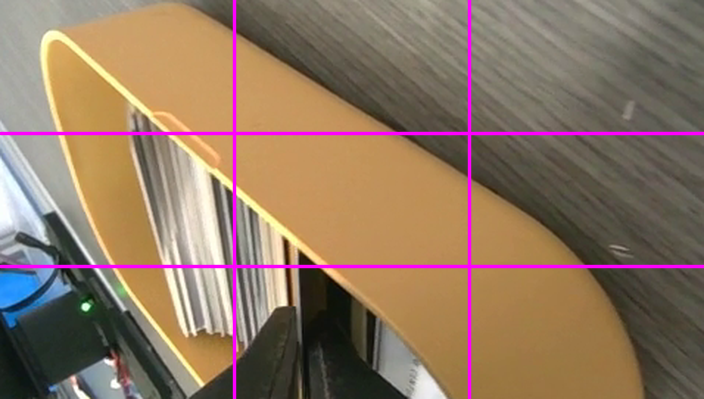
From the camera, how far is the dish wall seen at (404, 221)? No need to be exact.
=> 4 inches
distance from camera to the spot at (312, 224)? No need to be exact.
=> 4 inches
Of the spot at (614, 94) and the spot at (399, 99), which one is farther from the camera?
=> the spot at (399, 99)
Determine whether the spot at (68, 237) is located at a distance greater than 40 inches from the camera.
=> no
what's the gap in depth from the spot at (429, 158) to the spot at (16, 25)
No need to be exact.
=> 10 inches
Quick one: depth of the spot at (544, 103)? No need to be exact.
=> 4 inches
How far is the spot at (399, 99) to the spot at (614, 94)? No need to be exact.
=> 2 inches
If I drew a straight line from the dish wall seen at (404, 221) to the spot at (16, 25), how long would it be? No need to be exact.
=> 14 inches
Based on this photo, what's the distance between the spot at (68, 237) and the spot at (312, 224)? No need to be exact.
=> 18 inches
